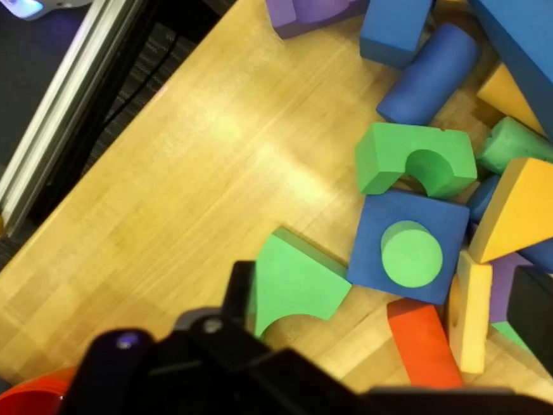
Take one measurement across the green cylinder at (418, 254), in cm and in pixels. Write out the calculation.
True span ≈ 3.9 cm
Edge pixels: (381, 254), (442, 254)
Apparent span = 442 - 381 = 61 px
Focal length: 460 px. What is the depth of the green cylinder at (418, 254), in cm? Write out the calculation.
Depth = focal length · true span / apparent span = 460 · 3.9 / 61 = 29.4 cm
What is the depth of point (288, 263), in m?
0.363
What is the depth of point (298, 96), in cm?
37.9
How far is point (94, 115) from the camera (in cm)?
45.4
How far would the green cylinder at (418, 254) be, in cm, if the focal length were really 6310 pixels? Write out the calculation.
Depth = focal length · true span / apparent span = 6310 · 3.9 / 61 = 403.4 cm
